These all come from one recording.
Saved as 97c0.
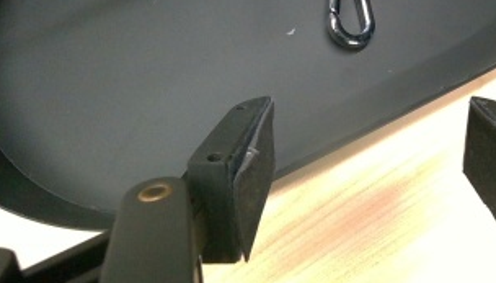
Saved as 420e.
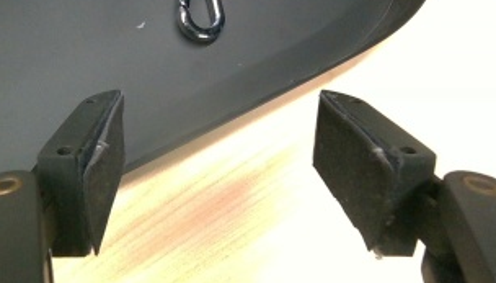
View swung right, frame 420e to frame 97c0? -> no
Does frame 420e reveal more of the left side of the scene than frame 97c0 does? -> no
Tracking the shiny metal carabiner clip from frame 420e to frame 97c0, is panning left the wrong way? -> yes
